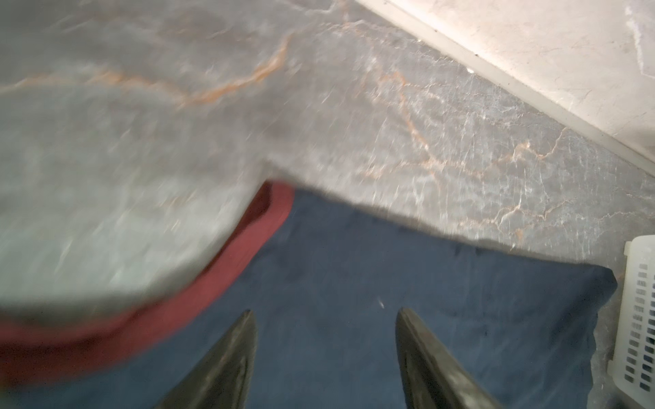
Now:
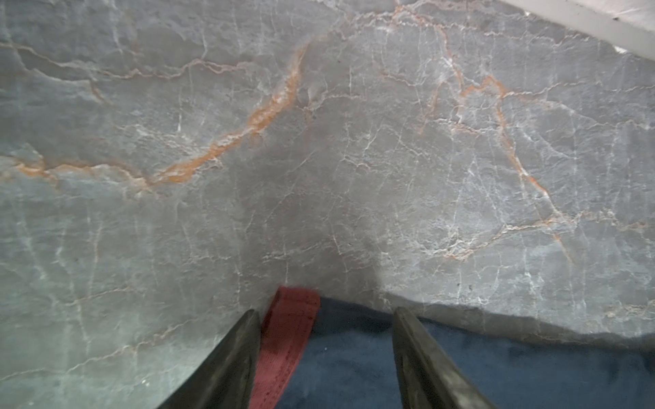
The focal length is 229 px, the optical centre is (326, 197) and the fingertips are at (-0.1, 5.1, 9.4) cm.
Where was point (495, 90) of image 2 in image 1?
[400, 81]
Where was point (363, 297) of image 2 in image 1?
[317, 191]
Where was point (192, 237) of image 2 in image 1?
[213, 138]
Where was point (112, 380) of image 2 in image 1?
[155, 220]
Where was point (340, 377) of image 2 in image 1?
[304, 234]
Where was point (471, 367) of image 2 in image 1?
[377, 235]
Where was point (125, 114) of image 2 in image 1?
[176, 55]
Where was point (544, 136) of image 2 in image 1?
[426, 112]
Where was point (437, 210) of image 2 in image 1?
[363, 146]
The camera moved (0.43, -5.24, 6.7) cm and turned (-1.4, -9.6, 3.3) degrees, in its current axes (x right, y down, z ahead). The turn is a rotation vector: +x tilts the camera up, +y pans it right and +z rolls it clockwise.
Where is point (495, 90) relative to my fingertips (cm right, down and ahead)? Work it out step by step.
In image 1: (400, 81)
Lens distortion: small
Without the rotation = (400, 81) rotated by (1.4, 9.6, -3.3) degrees = (439, 60)
Parallax in x = 439 - 495 = -56 px
Pixels from centre = 439 - 326 = 113 px
Depth = (focal length * move right - pixels from centre * move ahead) / parallax = (229 * 0.43 - 113 * 6.7) / (-56) = (98.47 - 757.1) / (-56) = -658.63 / (-56) = 11.8 cm
Right of the camera ≈ 8.8 cm
Down from the camera ≈ -5.1 cm
From the fingertips = (right, down, depth) - fingertips = (8.8, -5.1, 11.8) - (-0.1, 5.1, 9.4) = (8.9, -10.2, 2.4) cm
Between the fingers? no
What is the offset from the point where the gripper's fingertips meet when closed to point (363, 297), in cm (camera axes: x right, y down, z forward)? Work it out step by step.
In image 1: (317, 191)
Lens distortion: small
Without the rotation = (317, 191) rotated by (1.4, 9.6, -3.3) degrees = (355, 185)
Parallax in y = 185 - 297 = -112 px
Pixels from centre = 185 - 197 = -12 px
Depth = (focal length * move down - pixels from centre * move ahead) / parallax = (229 * (-5.24) - (-12) * 6.7) / (-112) = (-1199.96 - (-80.4)) / (-112) = -1119.56 / (-112) = 10.0 cm
Right of the camera ≈ 1.6 cm
Down from the camera ≈ 4.1 cm
From the fingertips = (right, down, depth) - fingertips = (1.6, 4.1, 10.0) - (-0.1, 5.1, 9.4) = (1.7, -1.0, 0.6) cm
Between the fingers? maybe
